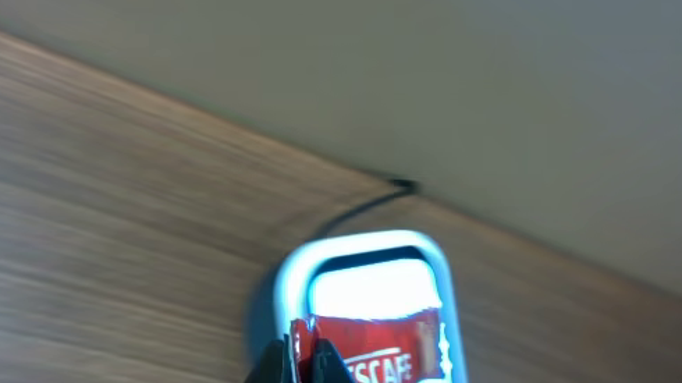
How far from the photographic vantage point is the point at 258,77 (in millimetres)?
283

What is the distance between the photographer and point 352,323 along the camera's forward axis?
18.7cm

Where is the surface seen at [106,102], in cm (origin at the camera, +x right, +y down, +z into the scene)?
(-14.8, -5.6, 27.3)

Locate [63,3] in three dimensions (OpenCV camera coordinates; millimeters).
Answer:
(-161, -109, 247)

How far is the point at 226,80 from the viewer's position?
287mm

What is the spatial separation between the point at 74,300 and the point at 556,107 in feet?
0.954

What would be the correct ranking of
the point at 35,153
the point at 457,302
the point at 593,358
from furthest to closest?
the point at 593,358 > the point at 457,302 > the point at 35,153

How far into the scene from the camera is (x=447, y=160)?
0.333 meters

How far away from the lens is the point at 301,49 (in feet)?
0.864

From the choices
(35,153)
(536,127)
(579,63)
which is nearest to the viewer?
(35,153)

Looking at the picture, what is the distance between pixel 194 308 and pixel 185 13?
0.541ft

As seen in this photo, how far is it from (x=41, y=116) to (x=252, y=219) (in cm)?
13.9

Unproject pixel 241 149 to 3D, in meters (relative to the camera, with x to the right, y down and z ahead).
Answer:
(-0.069, -0.029, 0.306)

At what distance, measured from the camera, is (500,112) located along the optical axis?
29.1 centimetres

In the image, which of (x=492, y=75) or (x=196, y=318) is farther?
(x=492, y=75)

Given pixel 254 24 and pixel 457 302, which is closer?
pixel 254 24

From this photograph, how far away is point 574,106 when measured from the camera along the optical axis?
11.11 inches

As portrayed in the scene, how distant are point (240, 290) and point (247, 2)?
161 millimetres

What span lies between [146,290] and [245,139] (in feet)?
0.409

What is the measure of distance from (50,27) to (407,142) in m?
0.241

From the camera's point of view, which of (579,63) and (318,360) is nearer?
(318,360)

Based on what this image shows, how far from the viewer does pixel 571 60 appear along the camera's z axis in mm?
256

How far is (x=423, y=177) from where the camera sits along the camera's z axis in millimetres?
352
